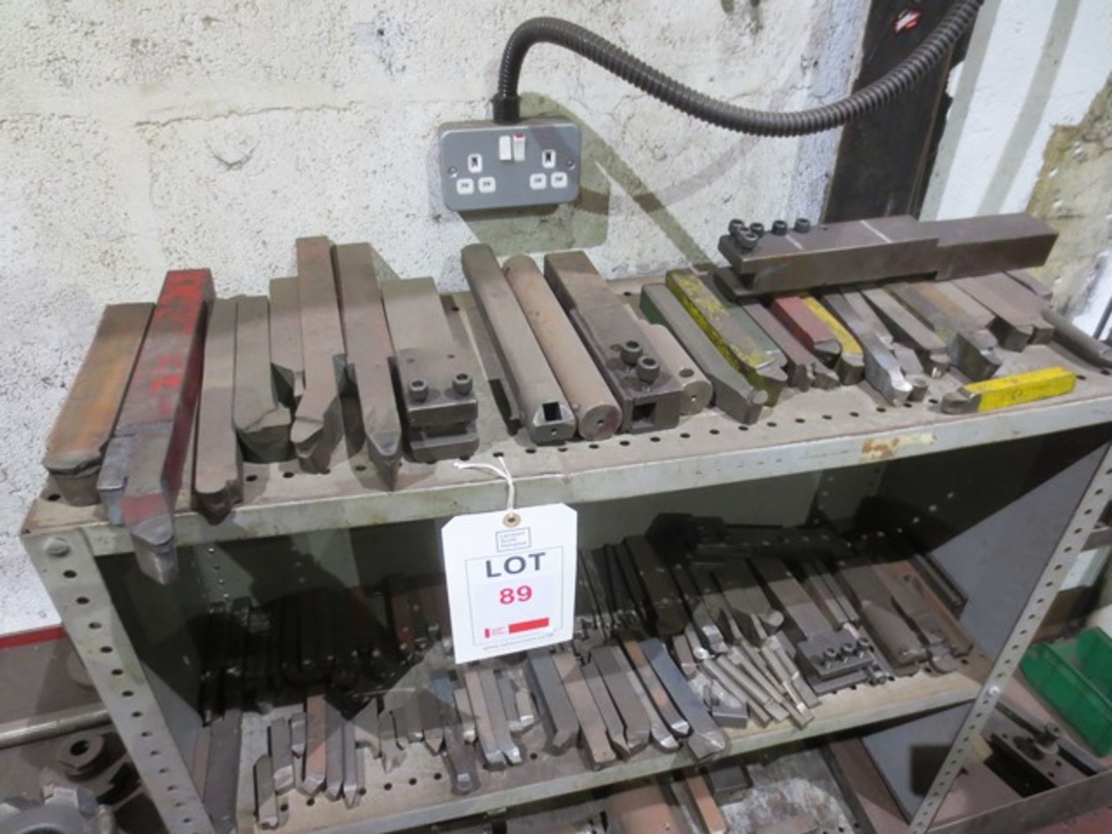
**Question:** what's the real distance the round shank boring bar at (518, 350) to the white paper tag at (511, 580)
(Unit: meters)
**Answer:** 0.20

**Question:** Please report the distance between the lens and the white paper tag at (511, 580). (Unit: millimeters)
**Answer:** 890

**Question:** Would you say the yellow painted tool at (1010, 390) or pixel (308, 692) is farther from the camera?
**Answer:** pixel (308, 692)

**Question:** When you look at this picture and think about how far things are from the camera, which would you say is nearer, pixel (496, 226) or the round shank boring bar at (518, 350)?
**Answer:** round shank boring bar at (518, 350)

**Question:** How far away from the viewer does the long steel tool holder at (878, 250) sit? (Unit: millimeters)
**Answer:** 1003

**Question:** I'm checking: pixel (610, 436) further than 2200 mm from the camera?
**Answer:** No

